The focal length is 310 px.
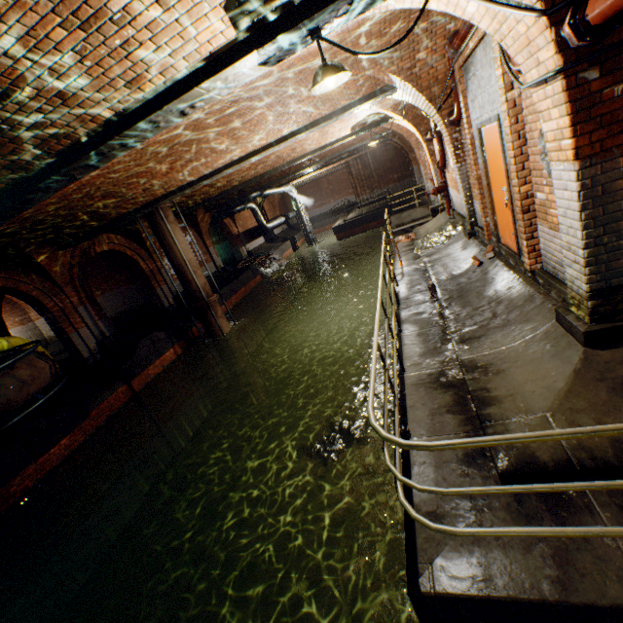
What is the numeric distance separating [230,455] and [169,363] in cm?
448

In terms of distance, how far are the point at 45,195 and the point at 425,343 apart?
21.2ft

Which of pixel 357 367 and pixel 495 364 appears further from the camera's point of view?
pixel 357 367

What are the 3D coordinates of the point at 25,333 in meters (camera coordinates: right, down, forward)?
(-19.36, 1.48, 21.11)

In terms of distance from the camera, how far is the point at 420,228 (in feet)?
41.8

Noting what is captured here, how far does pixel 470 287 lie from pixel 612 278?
301 cm

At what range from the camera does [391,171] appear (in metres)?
25.4

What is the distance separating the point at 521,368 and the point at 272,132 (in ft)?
23.9

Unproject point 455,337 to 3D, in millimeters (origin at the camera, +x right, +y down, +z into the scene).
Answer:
(2222, 399, 4820)

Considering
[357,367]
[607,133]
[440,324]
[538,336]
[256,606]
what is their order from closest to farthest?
1. [607,133]
2. [538,336]
3. [440,324]
4. [256,606]
5. [357,367]

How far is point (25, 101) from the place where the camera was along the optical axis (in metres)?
3.06

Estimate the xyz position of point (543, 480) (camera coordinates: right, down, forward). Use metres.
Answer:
(1.96, 1.43, 2.63)

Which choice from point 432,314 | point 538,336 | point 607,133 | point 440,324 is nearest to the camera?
point 607,133

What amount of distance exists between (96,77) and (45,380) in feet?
24.1

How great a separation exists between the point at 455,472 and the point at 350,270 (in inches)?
982

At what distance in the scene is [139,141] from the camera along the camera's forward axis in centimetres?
423

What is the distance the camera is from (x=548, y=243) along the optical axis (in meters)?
4.15

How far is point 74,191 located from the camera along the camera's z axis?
268 inches

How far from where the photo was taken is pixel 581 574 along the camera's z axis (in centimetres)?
204

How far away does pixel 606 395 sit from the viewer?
2922 mm

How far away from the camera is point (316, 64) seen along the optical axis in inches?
211

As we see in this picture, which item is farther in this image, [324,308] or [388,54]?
[324,308]

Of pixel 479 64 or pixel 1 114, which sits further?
pixel 479 64
